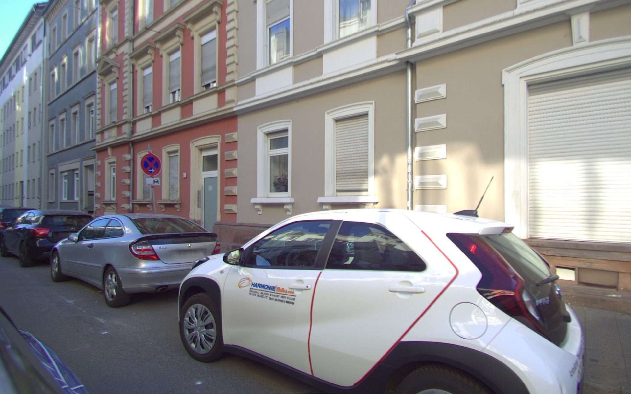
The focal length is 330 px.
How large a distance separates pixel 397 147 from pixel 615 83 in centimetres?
332

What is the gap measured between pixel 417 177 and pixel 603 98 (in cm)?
282

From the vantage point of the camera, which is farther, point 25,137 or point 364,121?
point 25,137

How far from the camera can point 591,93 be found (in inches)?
189

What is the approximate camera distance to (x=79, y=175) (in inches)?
749

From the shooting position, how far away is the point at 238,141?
988 cm

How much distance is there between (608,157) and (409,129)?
3.05 metres

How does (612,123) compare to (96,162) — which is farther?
(96,162)

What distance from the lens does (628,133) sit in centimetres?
456

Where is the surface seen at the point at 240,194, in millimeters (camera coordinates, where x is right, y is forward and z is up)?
(-2085, 9778, 48)

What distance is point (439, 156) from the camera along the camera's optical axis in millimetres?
5924

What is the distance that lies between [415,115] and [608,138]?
9.54 ft

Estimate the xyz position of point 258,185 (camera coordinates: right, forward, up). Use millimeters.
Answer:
(-1465, 9233, 279)

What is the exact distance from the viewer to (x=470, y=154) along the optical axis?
5607 millimetres

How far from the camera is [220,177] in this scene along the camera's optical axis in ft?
34.1

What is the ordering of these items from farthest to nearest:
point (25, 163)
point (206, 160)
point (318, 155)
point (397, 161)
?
point (25, 163), point (206, 160), point (318, 155), point (397, 161)

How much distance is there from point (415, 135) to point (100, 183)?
16.2 metres

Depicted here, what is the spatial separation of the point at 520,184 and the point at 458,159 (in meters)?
1.02

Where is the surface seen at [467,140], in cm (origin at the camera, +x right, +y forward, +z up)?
(270, 563, 92)

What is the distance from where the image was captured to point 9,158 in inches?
1274

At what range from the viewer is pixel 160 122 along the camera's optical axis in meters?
12.9

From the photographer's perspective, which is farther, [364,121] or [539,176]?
[364,121]

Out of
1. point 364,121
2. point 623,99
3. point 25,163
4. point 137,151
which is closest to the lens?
point 623,99
